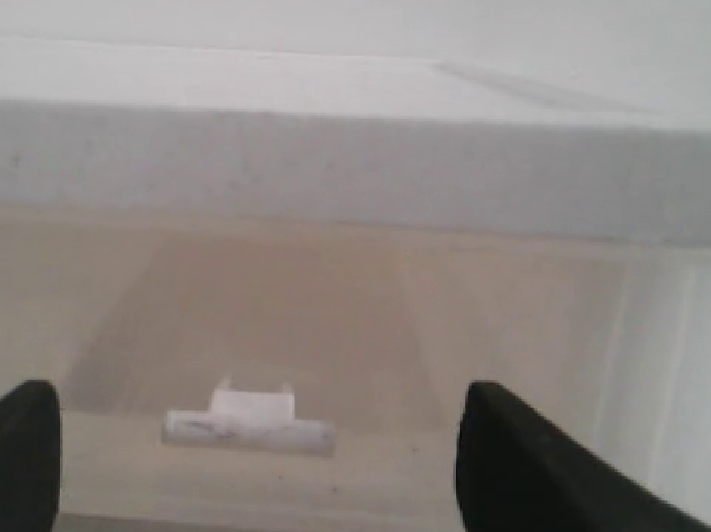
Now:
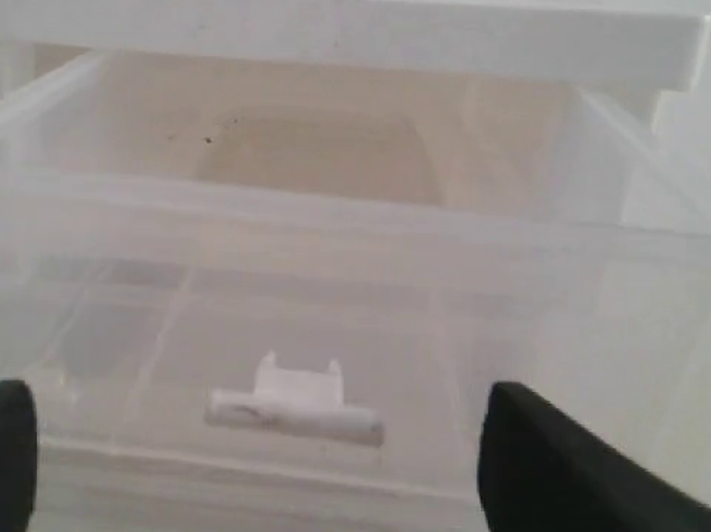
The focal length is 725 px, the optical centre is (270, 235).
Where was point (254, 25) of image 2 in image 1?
[101, 157]
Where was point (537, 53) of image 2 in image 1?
[550, 196]
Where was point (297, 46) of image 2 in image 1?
[170, 187]
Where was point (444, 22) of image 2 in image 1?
[399, 150]
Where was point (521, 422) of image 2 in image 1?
on the gripper
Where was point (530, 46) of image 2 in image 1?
[538, 185]
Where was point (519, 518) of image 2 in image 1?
on the gripper
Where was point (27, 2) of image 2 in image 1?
out of view
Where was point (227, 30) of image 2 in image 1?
[60, 164]
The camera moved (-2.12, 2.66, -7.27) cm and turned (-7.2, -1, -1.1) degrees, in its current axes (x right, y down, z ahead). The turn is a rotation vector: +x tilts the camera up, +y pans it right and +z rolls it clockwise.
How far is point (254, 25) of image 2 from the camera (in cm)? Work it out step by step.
Match in image 1: (101, 157)
Lens distortion: small
With the camera's turn undone = (101, 157) rotated by (7.2, 1, 1.1) degrees = (113, 60)
Shift in x = 113 - 254 = -141 px
Pixels from centre = 113 - 270 = -157 px
Depth = (focal length * move right - pixels from centre * move ahead) / shift = (725 * (-2.12) - (-157) * (-7.27)) / (-141) = (-1537 - 1141.39) / (-141) = -2678.39 / (-141) = 19.0 cm
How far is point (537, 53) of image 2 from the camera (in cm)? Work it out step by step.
Match in image 1: (550, 196)
Lens distortion: small
With the camera's turn undone = (550, 196) rotated by (7.2, 1, 1.1) degrees = (570, 109)
Shift in y = 109 - 53 = 56 px
Pixels from centre = 109 - 235 = -126 px
Depth = (focal length * move down - pixels from centre * move ahead) / shift = (725 * 2.66 - (-126) * (-7.27)) / 56 = (1928.5 - 916.02) / 56 = 1012.48 / 56 = 18.1 cm
